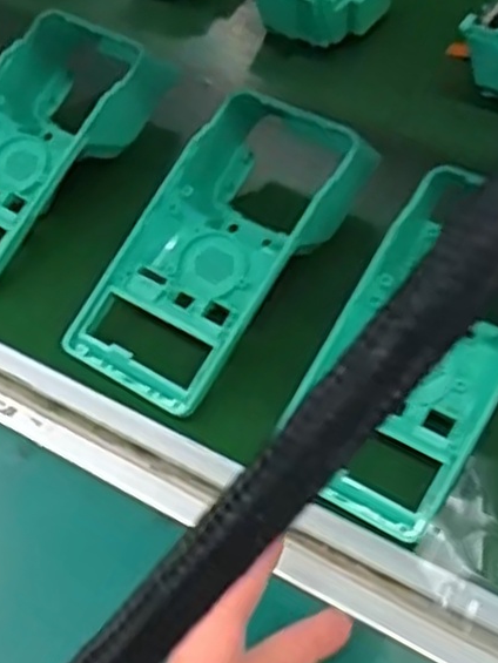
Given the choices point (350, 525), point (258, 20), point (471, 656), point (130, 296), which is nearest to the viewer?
point (471, 656)

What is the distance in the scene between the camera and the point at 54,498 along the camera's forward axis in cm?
38.0

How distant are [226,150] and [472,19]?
16.7cm

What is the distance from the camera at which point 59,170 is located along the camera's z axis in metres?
0.473

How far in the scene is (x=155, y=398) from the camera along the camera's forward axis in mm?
410

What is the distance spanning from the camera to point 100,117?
47.7 centimetres

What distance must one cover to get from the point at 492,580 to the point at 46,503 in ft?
0.653

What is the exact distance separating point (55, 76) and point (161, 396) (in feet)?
0.792

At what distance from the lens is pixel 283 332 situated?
44.5 cm

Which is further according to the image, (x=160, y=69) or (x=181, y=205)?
(x=160, y=69)

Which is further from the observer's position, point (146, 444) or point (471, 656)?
point (146, 444)

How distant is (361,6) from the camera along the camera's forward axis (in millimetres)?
554

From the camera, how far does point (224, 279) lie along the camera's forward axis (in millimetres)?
436

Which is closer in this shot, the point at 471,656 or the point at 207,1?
the point at 471,656

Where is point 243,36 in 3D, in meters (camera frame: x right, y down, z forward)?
(-0.004, -0.200, 0.592)

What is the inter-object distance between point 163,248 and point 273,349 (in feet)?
0.261

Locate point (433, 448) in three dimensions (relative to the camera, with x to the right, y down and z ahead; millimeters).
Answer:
(82, 52, 371)

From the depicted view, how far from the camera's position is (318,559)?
351 millimetres

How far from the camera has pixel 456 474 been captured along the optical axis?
36.0 centimetres

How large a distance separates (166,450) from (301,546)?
0.262 feet

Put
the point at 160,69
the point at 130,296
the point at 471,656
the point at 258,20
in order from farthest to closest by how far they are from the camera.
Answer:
the point at 258,20 > the point at 160,69 > the point at 130,296 > the point at 471,656

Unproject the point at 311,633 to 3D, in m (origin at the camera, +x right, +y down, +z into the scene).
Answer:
(0.025, 0.118, 0.319)

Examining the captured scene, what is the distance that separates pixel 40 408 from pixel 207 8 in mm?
346
